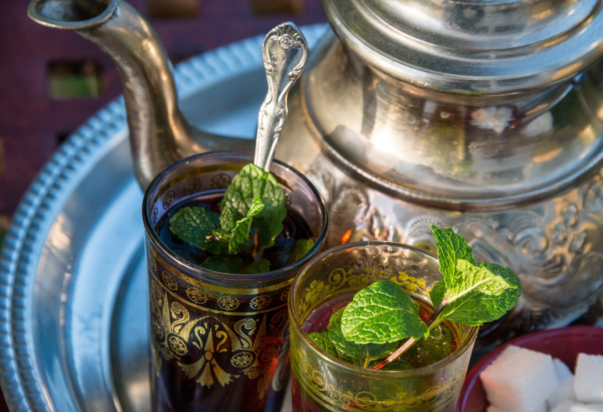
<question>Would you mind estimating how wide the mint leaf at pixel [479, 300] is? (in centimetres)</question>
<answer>It's about 1.8 centimetres across.</answer>
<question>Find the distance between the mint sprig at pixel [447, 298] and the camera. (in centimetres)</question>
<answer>Roughly 35.0 centimetres.</answer>
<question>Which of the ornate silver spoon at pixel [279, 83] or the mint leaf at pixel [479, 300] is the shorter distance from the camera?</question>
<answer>The mint leaf is closest.</answer>
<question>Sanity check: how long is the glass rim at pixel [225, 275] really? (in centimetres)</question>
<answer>Best guess, 6.1 centimetres.</answer>
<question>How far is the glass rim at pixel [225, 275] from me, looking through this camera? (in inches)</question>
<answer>Its depth is about 13.9 inches.</answer>
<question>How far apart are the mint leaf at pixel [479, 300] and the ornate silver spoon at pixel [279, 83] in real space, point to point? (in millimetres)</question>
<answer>Just about 112 millimetres.</answer>
